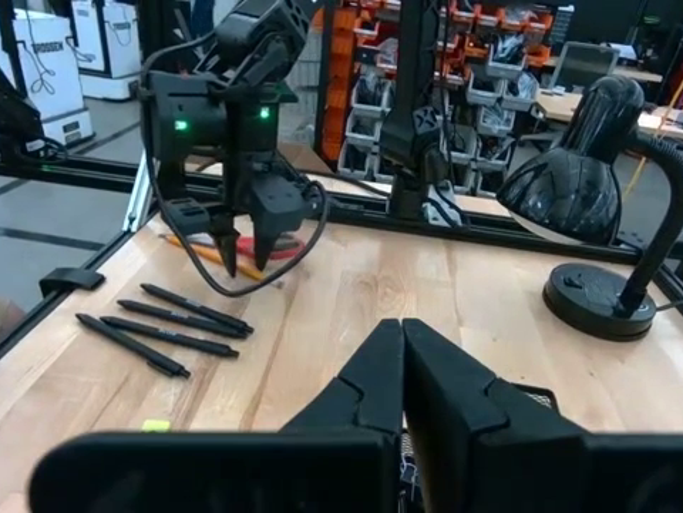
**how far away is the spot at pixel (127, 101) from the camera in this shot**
Approximately 384.0cm

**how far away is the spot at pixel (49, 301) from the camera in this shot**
Approximately 47.2cm

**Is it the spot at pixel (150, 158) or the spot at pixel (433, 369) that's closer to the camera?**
The spot at pixel (433, 369)

